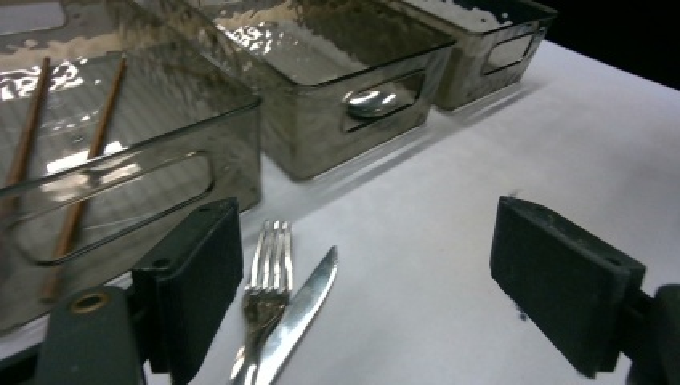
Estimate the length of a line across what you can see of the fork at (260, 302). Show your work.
Actual size: about 2.2 cm
Edges: (244, 298), (284, 309)
Apparent size = sqrt((284 - 244)^2 + (309 - 298)^2) = 41 px
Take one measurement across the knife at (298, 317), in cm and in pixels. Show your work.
Actual size: about 1.4 cm
Edges: (285, 309), (308, 323)
Apparent size = sqrt((308 - 285)^2 + (323 - 309)^2) = 27 px
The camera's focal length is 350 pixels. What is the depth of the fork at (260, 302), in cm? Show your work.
Distance from the camera = focal length * actual size / apparent size = 350 * 2.2 / 41 = 18.8 cm
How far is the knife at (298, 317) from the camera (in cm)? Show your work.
Distance from the camera = focal length * actual size / apparent size = 350 * 1.4 / 27 = 18.1 cm
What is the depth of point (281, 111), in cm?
21.8
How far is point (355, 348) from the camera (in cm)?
17.3
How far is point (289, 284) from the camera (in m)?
0.19
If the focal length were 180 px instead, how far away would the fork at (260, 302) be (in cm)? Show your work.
Distance from the camera = focal length * actual size / apparent size = 180 * 2.2 / 41 = 9.7 cm
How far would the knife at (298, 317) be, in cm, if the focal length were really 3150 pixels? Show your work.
Distance from the camera = focal length * actual size / apparent size = 3150 * 1.4 / 27 = 163.3 cm
